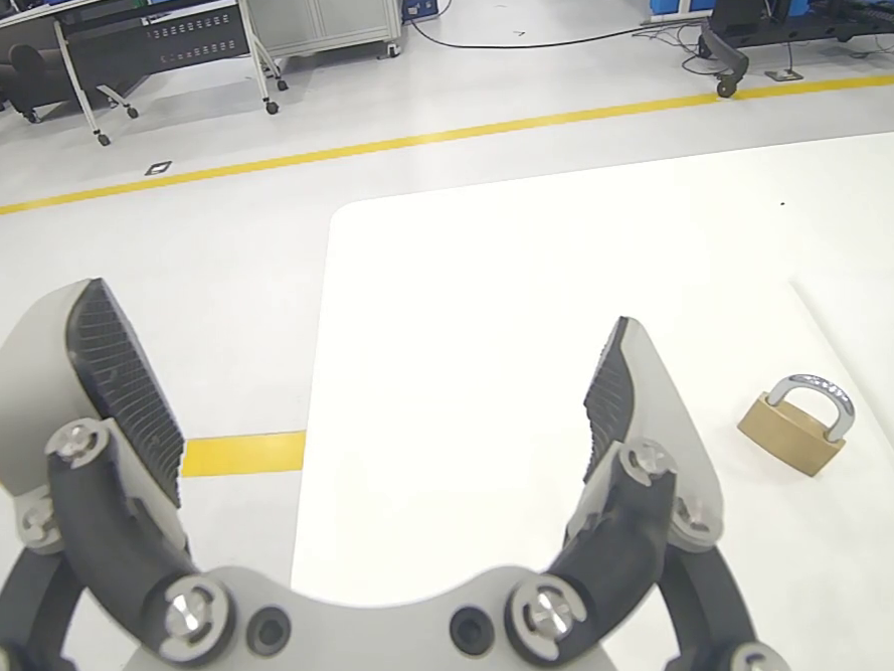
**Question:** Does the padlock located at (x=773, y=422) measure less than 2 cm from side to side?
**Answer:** no

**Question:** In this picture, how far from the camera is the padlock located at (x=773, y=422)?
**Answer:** 0.258 m

